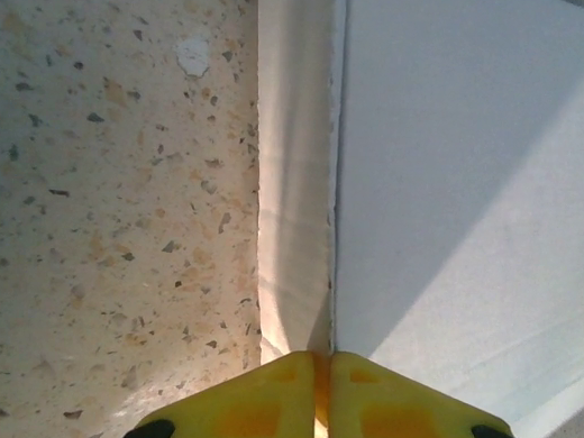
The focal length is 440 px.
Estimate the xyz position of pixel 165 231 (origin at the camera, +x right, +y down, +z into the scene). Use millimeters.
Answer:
(-27, 3, 94)

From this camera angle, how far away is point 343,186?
3.26 inches

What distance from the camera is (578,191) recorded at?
13.9 centimetres

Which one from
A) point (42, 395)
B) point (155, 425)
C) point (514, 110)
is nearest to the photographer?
point (155, 425)

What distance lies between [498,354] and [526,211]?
0.153 ft

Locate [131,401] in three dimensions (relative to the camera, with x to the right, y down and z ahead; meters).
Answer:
(-0.034, 0.039, 0.095)

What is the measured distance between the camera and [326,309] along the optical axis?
8.6 cm

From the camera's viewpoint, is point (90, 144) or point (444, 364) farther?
point (444, 364)

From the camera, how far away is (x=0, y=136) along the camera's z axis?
75 millimetres

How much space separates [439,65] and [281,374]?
0.070m

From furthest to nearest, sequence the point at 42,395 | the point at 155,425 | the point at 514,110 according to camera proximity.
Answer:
1. the point at 514,110
2. the point at 42,395
3. the point at 155,425

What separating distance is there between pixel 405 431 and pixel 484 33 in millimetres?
86

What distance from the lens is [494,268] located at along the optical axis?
0.119 m

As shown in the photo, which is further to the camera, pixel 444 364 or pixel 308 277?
pixel 444 364

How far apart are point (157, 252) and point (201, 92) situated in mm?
35

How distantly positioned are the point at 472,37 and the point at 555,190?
6.3 centimetres

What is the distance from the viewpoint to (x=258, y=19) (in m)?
0.097

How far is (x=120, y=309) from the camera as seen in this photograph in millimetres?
91

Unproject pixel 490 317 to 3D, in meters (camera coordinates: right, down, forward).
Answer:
(0.058, 0.029, 0.125)

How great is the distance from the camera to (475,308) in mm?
119

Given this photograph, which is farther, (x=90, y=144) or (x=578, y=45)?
(x=578, y=45)

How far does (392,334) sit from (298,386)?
3.5 centimetres

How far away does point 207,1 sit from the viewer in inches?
3.64
